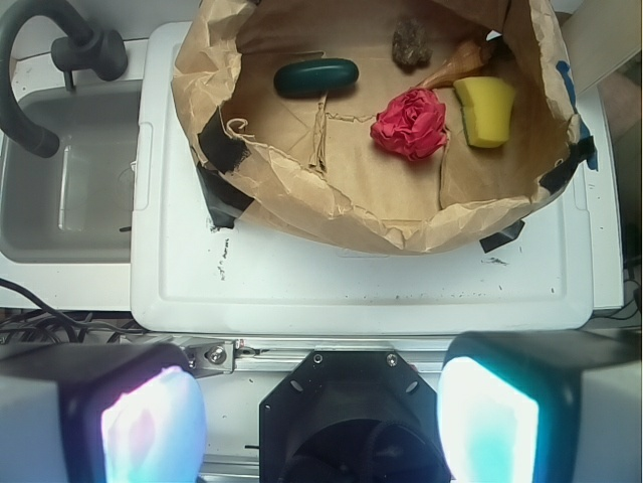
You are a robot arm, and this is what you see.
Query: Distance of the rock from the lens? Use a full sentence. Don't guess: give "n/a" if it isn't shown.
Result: Looking through the camera, the rock is about 26.8 centimetres away.
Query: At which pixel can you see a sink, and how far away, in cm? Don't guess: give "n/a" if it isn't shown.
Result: (60, 170), 37.9 centimetres
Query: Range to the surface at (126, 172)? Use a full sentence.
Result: From the viewpoint of this photo, the surface at (126, 172) is 37.8 centimetres away.
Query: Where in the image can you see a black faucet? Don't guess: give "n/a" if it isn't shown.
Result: (98, 54)
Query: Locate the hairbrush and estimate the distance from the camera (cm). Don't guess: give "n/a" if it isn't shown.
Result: n/a
